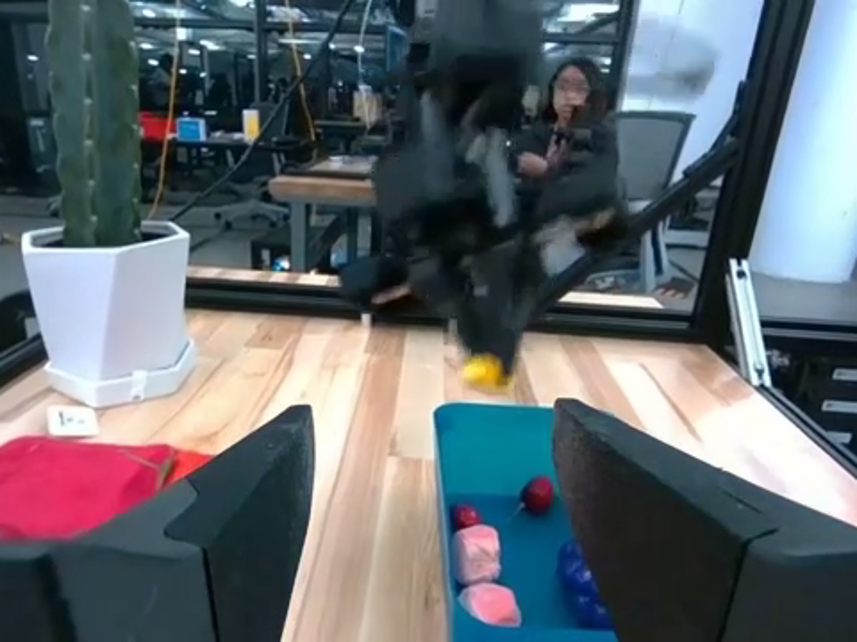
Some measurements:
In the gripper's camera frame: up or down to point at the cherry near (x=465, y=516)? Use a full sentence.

From the wrist cam's viewpoint, getting the tool on the cherry near (x=465, y=516) means going down.

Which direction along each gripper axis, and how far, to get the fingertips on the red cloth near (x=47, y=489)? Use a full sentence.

Along the gripper's own axes, the red cloth near (x=47, y=489) is offset from the fingertips by 0.235 metres to the left, 0.181 metres down and 0.230 metres forward.

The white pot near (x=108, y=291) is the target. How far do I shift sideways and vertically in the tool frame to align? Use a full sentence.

The in-plane displacement from the gripper axis to the white pot near (x=108, y=291) amounts to 0.231 metres to the left and 0.078 metres down.

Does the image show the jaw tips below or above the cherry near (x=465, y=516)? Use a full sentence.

In the image, the jaw tips are above the cherry near (x=465, y=516).

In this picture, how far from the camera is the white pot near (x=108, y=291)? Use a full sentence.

Seen from the camera, the white pot lies at a depth of 0.469 metres.

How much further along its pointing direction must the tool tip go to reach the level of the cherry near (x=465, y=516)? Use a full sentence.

The approach depth from the fingertips to the cherry near (x=465, y=516) is about 0.206 metres.

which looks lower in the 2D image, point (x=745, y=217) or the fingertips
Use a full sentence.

The fingertips are lower in the 2D image.

